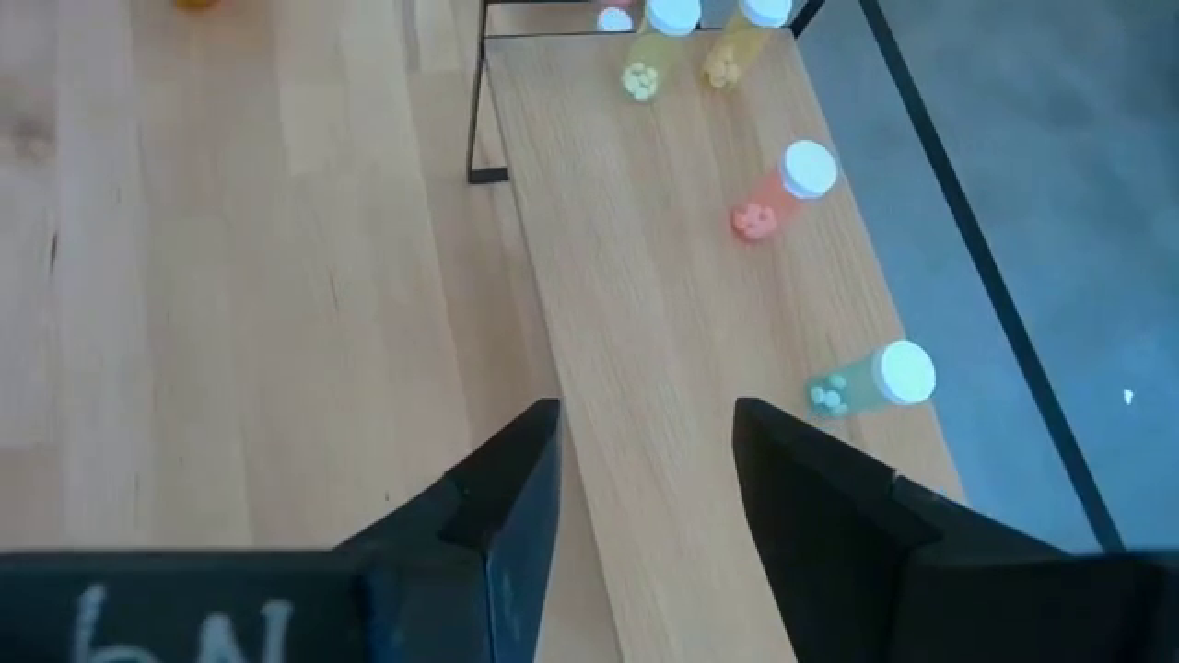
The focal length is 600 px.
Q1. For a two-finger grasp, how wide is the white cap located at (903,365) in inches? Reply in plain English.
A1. Something like 1.0 inches.

